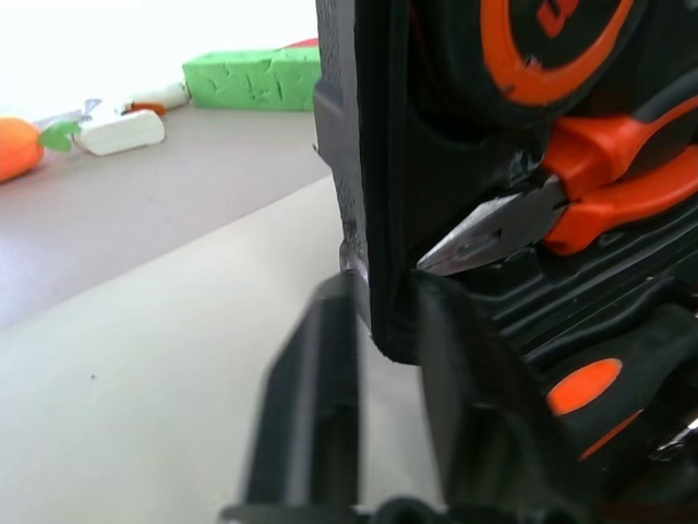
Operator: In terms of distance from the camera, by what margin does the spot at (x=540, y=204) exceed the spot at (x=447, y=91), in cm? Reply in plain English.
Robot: 3.4cm, approximately.
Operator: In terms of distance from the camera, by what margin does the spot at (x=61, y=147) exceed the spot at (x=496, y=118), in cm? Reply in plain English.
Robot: 22.5cm, approximately.
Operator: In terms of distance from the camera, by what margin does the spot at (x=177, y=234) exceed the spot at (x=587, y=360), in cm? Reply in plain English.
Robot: 8.4cm, approximately.
